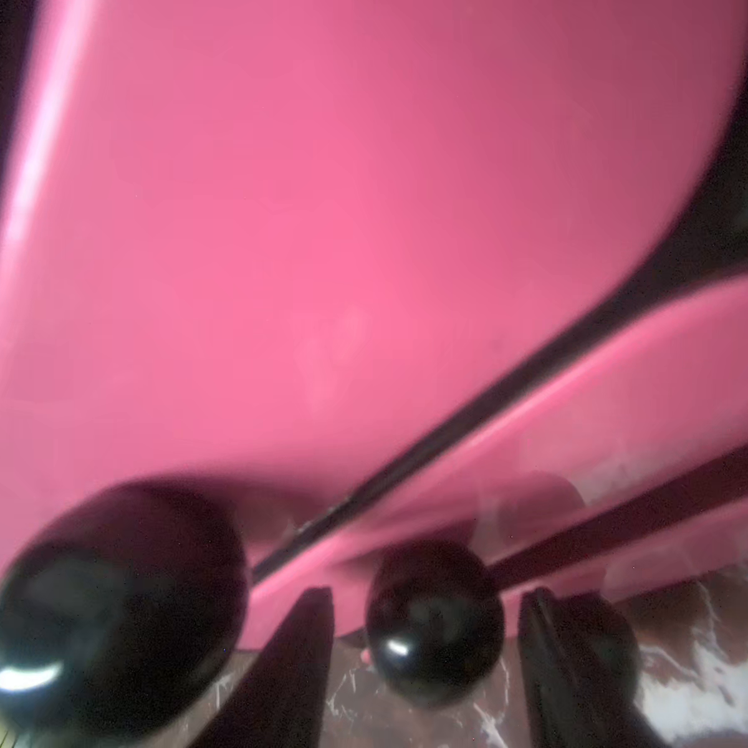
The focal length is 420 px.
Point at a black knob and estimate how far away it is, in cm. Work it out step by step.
Pixel: (433, 626)
Opposite edges: (366, 627), (503, 620)
Size in the image = √((503 − 366)² + (627 − 620)²) = 137 px
Real size ≈ 2.9 cm
Depth = focal length × real size / size in the image = 420 × 2.9 / 137 = 8.9 cm
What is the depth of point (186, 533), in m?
0.061
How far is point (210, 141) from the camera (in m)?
0.036
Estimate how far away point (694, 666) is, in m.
0.130
